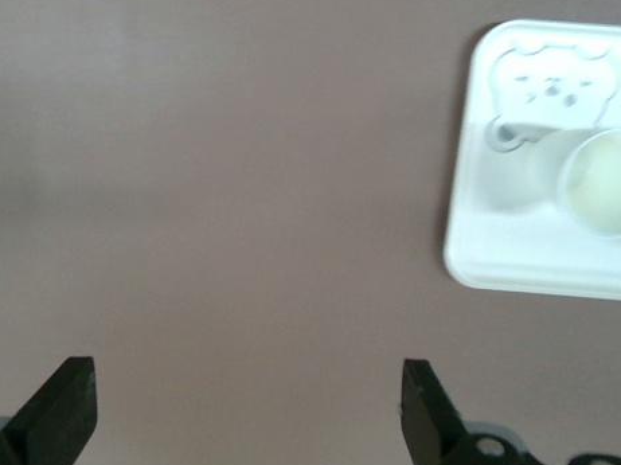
If this image were split down the middle into two tiles, which tile would lack the cup, right or left? Answer: Left.
If a left-to-right scan line sweeps across the photo, does it pass the gripper before or after the cup? Answer: Before.
